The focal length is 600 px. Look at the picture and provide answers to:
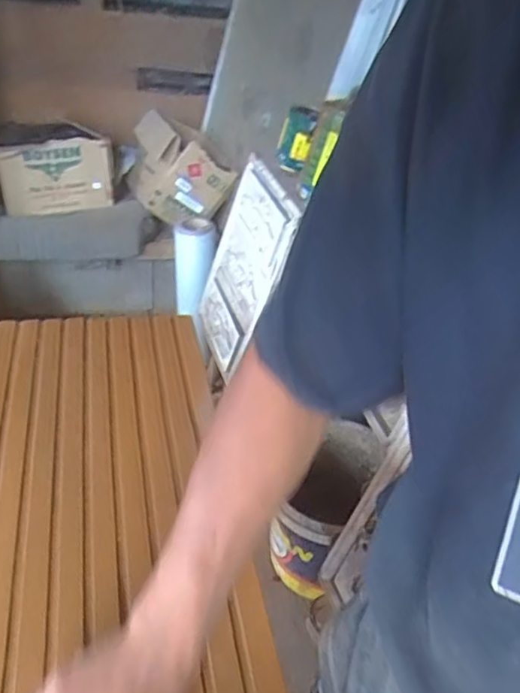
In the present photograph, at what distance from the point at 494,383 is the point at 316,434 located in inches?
8.15

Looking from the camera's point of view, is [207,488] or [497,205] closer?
[497,205]

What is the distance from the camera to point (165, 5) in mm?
1525

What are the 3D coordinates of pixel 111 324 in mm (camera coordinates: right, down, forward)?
(-204, -30, 824)

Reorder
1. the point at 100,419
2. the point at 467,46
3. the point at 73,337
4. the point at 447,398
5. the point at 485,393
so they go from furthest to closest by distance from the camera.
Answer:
the point at 73,337
the point at 100,419
the point at 447,398
the point at 485,393
the point at 467,46

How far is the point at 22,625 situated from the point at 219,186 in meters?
1.48

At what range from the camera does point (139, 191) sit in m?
1.72

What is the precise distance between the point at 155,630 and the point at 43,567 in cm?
20.0

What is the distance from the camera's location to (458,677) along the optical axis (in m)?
0.32

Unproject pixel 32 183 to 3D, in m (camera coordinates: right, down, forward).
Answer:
(-0.603, -0.433, 1.584)

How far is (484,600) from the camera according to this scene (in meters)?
0.29

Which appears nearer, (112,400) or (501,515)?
(501,515)

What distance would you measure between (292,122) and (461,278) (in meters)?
1.16

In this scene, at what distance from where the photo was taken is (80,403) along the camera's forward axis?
0.71 metres

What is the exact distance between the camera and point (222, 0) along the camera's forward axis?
1785 mm

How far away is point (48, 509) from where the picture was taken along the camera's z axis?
0.61 meters

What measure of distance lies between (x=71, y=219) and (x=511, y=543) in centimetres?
154.0

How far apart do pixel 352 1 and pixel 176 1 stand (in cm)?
65.2

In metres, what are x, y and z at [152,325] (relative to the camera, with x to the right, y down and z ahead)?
(-0.151, -0.030, 0.839)

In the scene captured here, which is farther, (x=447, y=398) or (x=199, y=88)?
(x=199, y=88)

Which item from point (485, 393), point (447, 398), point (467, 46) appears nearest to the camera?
point (467, 46)

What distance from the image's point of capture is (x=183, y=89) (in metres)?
1.86

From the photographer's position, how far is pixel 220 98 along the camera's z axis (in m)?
1.92
